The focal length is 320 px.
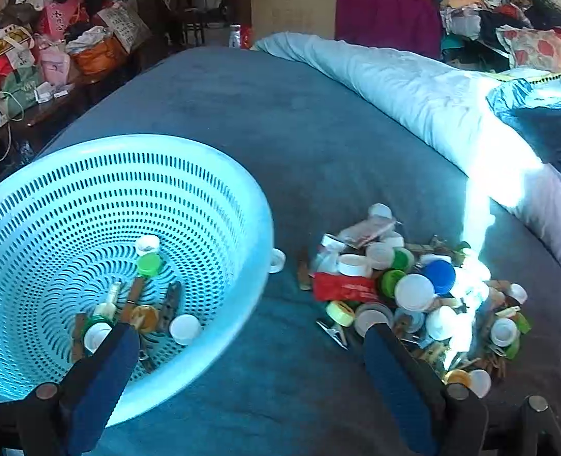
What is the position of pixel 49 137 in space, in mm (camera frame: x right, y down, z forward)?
(-964, -398, 1038)

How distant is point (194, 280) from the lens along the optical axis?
320 millimetres

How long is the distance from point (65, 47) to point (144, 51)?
75.5cm

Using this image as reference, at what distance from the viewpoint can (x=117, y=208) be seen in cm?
37.4

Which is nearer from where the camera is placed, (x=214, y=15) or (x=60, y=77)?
(x=60, y=77)

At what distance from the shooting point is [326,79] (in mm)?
875

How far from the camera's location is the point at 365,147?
597 mm

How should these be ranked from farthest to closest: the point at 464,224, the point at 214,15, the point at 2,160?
the point at 214,15 > the point at 2,160 > the point at 464,224

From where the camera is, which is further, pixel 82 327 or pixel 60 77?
pixel 60 77

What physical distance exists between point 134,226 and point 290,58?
88.2 centimetres

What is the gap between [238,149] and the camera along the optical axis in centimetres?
55.7

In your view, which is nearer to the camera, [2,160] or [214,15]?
[2,160]

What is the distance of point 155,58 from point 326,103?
6.381ft

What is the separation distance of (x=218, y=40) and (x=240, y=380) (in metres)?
4.06

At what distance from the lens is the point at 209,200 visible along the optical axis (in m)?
0.32

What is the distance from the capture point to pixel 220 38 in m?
3.45

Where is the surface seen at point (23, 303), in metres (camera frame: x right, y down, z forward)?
(-0.302, 0.089, 0.275)

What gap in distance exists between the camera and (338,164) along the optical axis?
1.788ft

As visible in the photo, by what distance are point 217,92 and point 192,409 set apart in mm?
749

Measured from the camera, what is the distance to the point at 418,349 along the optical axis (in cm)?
27.2

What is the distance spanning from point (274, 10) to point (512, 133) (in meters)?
1.31

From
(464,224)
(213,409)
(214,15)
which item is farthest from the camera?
(214,15)

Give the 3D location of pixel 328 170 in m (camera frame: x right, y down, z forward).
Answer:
(0.082, -0.096, 0.526)
